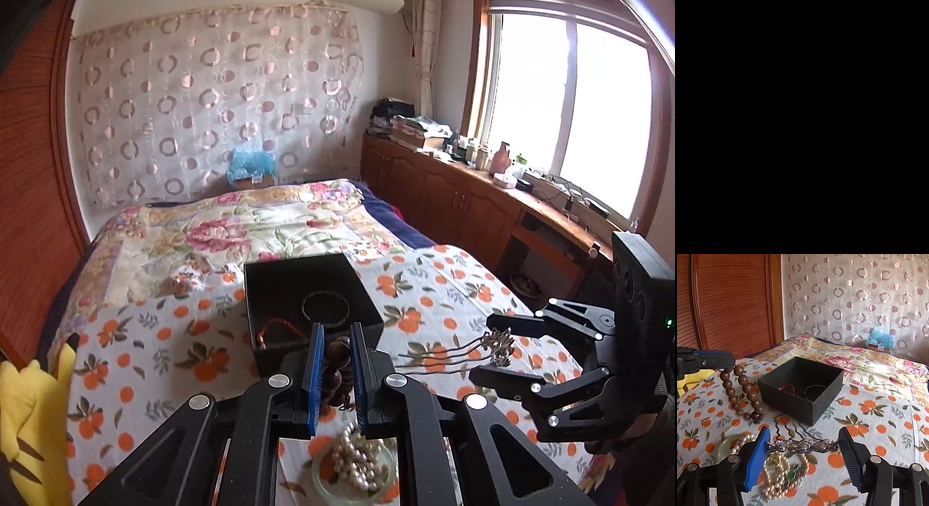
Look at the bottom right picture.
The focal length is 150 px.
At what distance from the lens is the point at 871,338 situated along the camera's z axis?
1777 millimetres

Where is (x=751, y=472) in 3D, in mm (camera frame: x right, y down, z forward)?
(-29, 50, 66)

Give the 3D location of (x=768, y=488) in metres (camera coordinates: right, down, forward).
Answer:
(-0.046, 0.139, 0.151)

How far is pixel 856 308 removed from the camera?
5.618 ft

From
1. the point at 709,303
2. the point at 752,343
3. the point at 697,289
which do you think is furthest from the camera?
the point at 752,343

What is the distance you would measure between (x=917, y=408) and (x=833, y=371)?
221 mm

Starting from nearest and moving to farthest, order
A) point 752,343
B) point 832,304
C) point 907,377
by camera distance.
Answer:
point 907,377, point 752,343, point 832,304

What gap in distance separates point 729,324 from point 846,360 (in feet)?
3.085

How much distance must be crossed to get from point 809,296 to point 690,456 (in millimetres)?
2221

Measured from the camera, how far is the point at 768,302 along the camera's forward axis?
120.4cm

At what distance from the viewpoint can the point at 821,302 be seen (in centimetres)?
189.7

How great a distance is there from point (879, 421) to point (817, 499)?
0.181m

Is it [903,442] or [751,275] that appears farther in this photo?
[751,275]

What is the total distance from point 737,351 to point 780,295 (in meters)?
1.486

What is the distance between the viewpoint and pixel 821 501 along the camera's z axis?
0.454ft

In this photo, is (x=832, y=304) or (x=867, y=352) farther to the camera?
(x=832, y=304)

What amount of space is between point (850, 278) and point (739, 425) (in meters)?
2.051

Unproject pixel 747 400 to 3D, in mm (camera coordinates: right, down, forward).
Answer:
(-123, 45, 313)

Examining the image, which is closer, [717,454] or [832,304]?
[717,454]

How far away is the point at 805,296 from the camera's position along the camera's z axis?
1.948 metres

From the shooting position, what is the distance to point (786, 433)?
238 mm

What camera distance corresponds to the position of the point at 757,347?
126.9cm

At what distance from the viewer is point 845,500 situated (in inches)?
5.38
